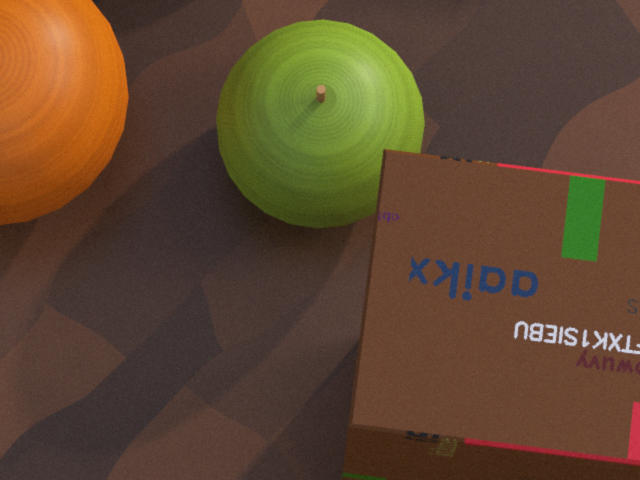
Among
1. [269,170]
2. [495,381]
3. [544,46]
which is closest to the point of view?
[495,381]

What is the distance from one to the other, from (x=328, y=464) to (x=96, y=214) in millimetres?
103

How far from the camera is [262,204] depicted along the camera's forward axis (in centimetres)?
79.5

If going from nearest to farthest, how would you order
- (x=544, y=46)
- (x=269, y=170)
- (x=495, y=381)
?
(x=495, y=381) → (x=269, y=170) → (x=544, y=46)

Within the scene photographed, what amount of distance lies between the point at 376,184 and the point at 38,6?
0.11 m

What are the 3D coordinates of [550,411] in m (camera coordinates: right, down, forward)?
(0.049, 0.037, 0.585)

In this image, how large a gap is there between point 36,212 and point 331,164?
87mm

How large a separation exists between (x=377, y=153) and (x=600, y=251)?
19.6 centimetres

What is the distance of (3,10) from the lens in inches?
30.25

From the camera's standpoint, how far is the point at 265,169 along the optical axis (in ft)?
2.57

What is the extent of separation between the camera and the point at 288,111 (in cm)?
77.8

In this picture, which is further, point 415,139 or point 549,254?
point 415,139

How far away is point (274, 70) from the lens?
0.78 m

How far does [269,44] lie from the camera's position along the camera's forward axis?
0.79 meters

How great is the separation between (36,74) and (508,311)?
221mm

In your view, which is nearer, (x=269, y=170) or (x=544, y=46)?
(x=269, y=170)

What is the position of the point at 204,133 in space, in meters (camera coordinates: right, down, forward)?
(-0.035, -0.032, 0.833)

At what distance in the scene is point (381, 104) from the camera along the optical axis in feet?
2.56

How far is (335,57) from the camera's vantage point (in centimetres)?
78.2

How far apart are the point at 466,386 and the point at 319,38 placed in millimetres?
222

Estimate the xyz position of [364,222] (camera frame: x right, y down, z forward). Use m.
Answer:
(0.013, -0.005, 0.827)

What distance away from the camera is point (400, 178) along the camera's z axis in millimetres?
596
